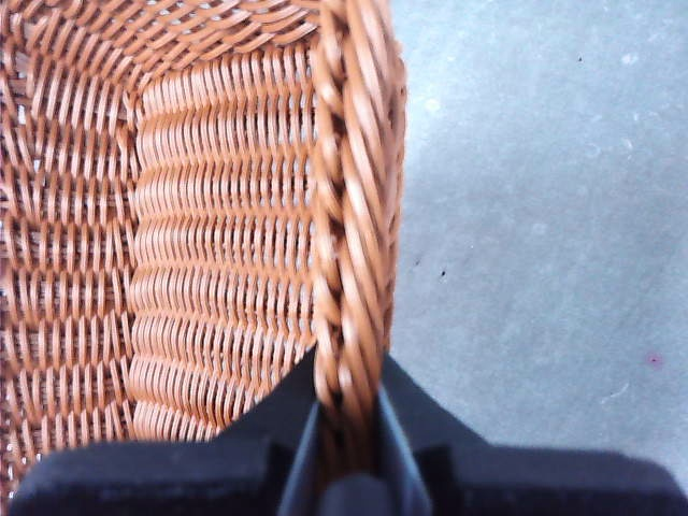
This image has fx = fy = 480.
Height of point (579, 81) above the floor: 0 in
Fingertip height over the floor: 10 in
